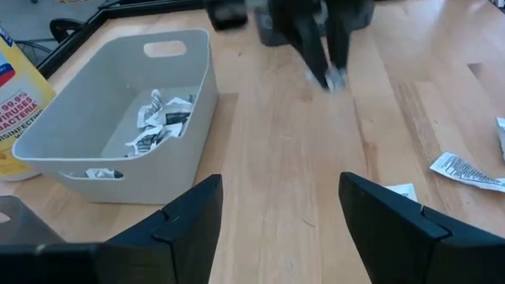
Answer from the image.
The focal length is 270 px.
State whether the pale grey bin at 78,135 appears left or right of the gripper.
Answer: The answer is left.
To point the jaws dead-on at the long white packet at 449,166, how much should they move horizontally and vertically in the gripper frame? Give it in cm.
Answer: The in-plane displacement from the gripper axis to the long white packet at 449,166 amounts to 16.1 cm right and 5.1 cm down.
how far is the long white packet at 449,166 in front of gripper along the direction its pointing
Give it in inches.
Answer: That'd be 4.6 in.
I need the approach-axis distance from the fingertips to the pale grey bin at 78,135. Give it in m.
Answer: Roughly 0.173 m ahead of the tips.
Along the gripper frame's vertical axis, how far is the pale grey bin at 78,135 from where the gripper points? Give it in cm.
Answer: The up/down offset of the pale grey bin at 78,135 from the tool axis, in the tool frame, is 4.4 cm down.
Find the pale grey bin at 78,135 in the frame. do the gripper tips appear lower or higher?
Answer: The gripper tips are lower in the frame.
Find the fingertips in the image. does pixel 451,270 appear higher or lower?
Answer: In the image, pixel 451,270 appears lower than the fingertips.
